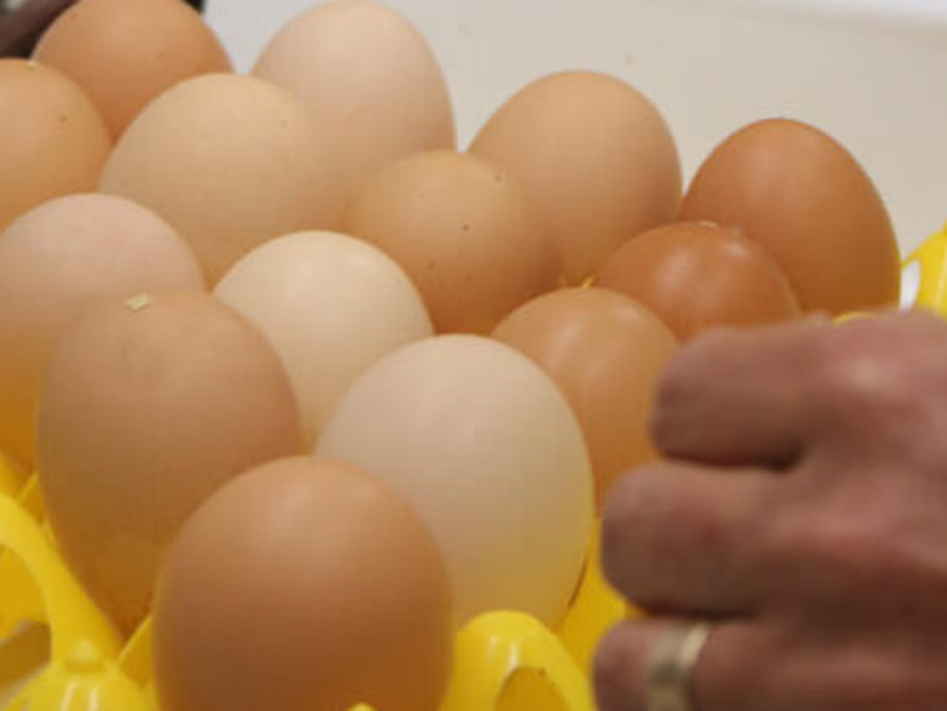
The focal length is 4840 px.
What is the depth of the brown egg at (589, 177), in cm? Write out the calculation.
Endpoints: (530, 83), (638, 234)
Actual size ≈ 3.3 cm
Size in pixels = √((638 - 530)² + (234 - 83)²) = 186 px
Distance = focal length × actual size / size in pixels = 4840 × 3.3 / 186 = 85.9 cm
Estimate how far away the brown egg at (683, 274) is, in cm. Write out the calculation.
Endpoints: (601, 288), (769, 257)
Actual size ≈ 2.9 cm
Size in pixels = √((769 - 601)² + (288 - 257)²) = 171 px
Distance = focal length × actual size / size in pixels = 4840 × 2.9 / 171 = 82.1 cm
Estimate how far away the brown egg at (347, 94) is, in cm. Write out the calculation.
Endpoints: (325, 3), (450, 151)
Actual size ≈ 3.6 cm
Size in pixels = √((450 - 325)² + (151 - 3)²) = 194 px
Distance = focal length × actual size / size in pixels = 4840 × 3.6 / 194 = 89.8 cm
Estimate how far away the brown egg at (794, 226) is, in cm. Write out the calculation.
Endpoints: (711, 152), (898, 301)
Actual size ≈ 4.2 cm
Size in pixels = √((898 - 711)² + (301 - 152)²) = 239 px
Distance = focal length × actual size / size in pixels = 4840 × 4.2 / 239 = 85.1 cm
